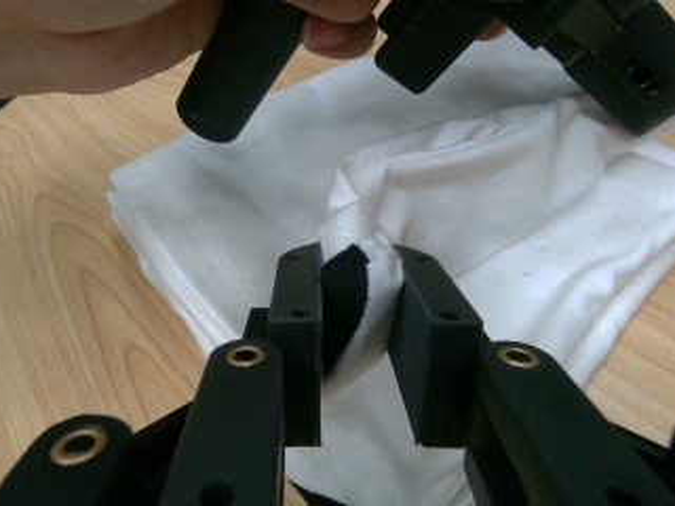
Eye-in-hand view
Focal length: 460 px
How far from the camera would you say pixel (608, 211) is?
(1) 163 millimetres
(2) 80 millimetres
1
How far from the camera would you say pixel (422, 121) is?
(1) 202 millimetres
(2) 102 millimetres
1
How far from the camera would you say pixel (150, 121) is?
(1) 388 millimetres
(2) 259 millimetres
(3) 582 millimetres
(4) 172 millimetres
2
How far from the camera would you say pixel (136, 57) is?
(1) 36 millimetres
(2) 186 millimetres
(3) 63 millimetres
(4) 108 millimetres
4
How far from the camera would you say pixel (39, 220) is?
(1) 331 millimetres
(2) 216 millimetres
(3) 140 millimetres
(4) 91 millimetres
2
